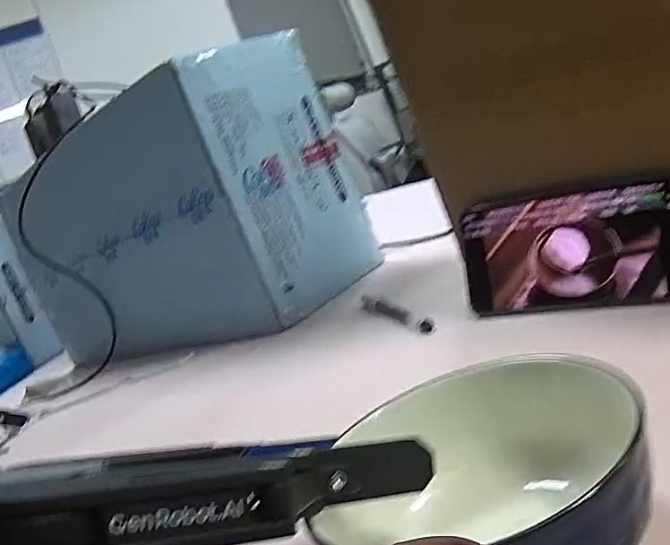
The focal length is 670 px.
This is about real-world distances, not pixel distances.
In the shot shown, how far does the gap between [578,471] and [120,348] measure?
2.299 feet

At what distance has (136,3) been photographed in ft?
10.690

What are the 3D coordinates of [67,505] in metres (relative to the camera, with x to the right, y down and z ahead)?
(-0.068, 0.055, 0.151)

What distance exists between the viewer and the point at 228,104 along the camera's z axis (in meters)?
0.609

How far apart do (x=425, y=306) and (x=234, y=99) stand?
265 mm

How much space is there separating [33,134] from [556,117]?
0.811 m

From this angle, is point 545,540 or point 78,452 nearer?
point 545,540

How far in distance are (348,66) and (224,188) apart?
12.412ft

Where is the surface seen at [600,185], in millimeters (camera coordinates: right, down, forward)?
(165, -61, 401)

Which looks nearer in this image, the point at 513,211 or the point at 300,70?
the point at 513,211

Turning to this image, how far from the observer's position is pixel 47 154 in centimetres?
71.7

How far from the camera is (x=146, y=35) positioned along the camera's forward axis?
3.280 metres

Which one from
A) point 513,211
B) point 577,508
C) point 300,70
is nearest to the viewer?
point 577,508

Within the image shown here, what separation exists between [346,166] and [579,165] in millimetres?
347

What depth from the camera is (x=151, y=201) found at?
655mm

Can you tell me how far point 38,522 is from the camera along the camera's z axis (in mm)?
152

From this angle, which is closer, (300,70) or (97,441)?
(97,441)

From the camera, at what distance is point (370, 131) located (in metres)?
3.387

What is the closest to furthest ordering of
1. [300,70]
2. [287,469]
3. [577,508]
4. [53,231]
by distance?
[577,508]
[287,469]
[300,70]
[53,231]

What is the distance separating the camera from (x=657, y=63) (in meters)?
0.352

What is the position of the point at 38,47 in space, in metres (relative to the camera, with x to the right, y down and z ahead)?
(-1.397, -1.135, 2.858)

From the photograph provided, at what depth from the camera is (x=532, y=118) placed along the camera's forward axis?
1.379ft

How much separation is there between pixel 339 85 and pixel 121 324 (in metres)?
2.881
